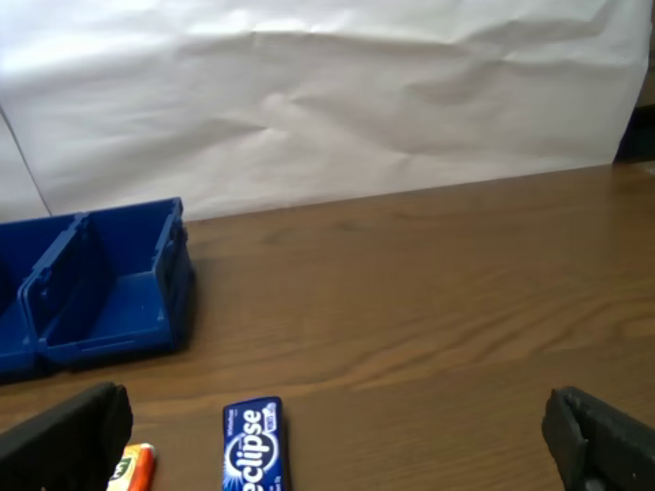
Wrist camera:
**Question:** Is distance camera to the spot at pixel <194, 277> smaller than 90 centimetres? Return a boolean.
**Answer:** True

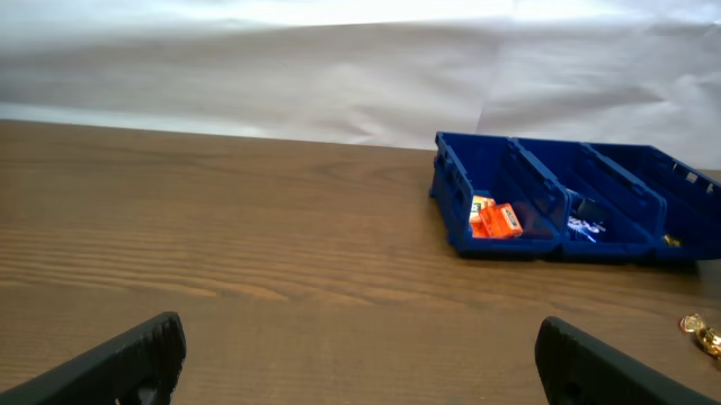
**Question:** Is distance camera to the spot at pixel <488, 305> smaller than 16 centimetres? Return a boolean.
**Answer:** False

